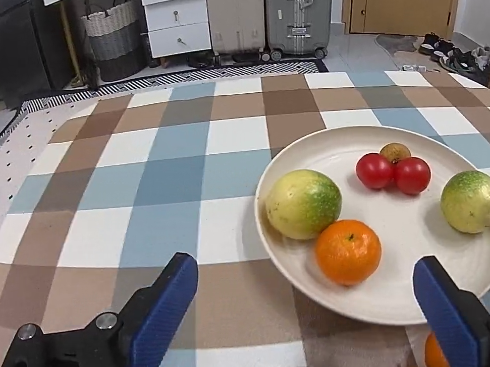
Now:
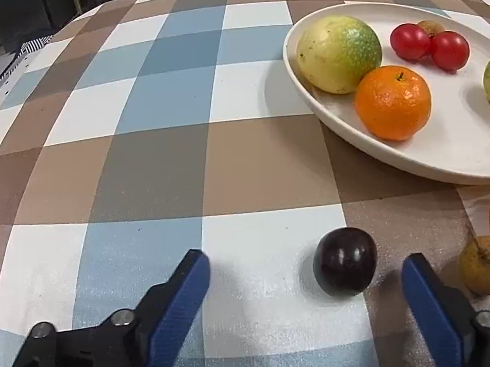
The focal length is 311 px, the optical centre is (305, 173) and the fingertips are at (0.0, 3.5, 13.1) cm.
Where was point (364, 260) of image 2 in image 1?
out of view
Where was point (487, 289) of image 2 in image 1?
out of view
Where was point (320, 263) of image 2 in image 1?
out of view
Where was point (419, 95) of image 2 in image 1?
[368, 250]
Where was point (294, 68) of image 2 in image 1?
[263, 221]
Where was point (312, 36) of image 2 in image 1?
[277, 197]
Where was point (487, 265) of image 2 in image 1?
out of view
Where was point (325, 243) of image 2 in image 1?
out of view
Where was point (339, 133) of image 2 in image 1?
[299, 287]
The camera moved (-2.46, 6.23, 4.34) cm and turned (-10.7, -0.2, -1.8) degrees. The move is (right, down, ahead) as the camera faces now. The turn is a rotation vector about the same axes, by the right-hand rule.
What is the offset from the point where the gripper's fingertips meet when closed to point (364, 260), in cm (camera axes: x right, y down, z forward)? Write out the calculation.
In image 1: out of view, so can't triangulate
Depth by eye ≈ 12.5 cm
Right of the camera ≈ 2.5 cm
Down from the camera ≈ 3.7 cm
Offset = (right, down, depth) − fingertips = (2.5, 3.7, 12.5) − (0.0, 3.5, 13.1) = (2.5, 0.2, -0.6) cm
If I closed now, would that point be between the fingertips? maybe
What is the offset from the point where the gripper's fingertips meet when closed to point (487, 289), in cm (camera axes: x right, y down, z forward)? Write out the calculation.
In image 1: out of view, so can't triangulate
Depth by eye ≈ 12.2 cm
Right of the camera ≈ 8.7 cm
Down from the camera ≈ 5.6 cm
Offset = (right, down, depth) − fingertips = (8.7, 5.6, 12.2) − (0.0, 3.5, 13.1) = (8.7, 2.1, -0.9) cm
If I closed now, would that point be between the fingertips? no
